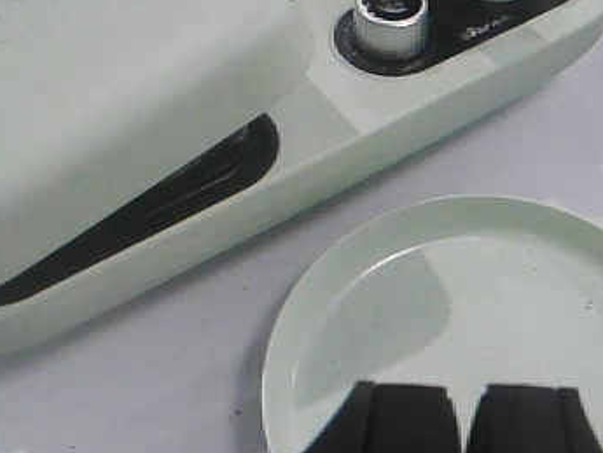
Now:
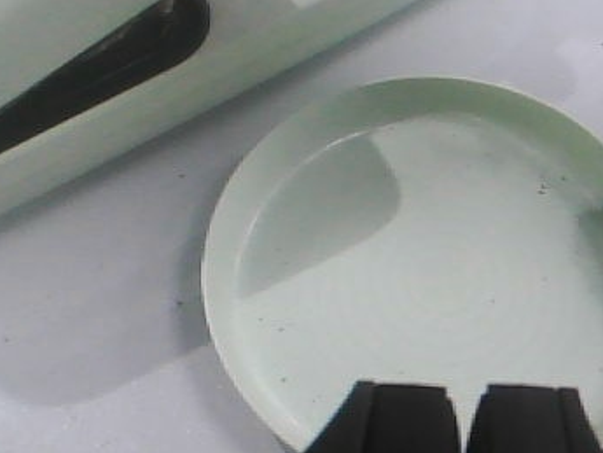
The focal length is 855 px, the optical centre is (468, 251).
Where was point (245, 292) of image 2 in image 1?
[301, 403]
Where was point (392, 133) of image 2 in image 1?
[444, 248]
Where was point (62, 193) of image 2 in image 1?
[131, 304]
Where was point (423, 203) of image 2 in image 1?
[473, 317]
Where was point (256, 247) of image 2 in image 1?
[312, 358]
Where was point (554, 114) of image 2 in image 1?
[601, 232]
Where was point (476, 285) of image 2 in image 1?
hidden
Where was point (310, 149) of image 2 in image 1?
[365, 264]
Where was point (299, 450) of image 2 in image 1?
out of view
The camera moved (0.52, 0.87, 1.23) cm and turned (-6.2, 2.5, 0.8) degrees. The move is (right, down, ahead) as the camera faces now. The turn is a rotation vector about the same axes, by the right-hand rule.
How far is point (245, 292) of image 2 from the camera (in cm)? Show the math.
In image 1: (301, 403)
Lens distortion: small
Corrected for the turn = (301, 403) rotated by (6.2, -2.5, -0.8) degrees = (266, 313)
Shift in x = 266 - 245 = 21 px
Pixels from centre = 266 - 468 = -202 px
Depth = (focal length * move right - pixels from centre * move ahead) / shift = (855 * 0.52 - (-202) * 1.23) / 21 = (444.6 - (-248.46)) / 21 = 693.06 / 21 = 33.0 cm
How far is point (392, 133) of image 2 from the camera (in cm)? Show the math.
In image 1: (444, 248)
Lens distortion: small
Corrected for the turn = (444, 248) rotated by (6.2, -2.5, -0.8) degrees = (406, 156)
Shift in y = 156 - 133 = 23 px
Pixels from centre = 156 - 251 = -95 px
Depth = (focal length * move down - pixels from centre * move ahead) / shift = (855 * 0.87 - (-95) * 1.23) / 23 = (743.85 - (-116.85)) / 23 = 860.7 / 23 = 37.4 cm
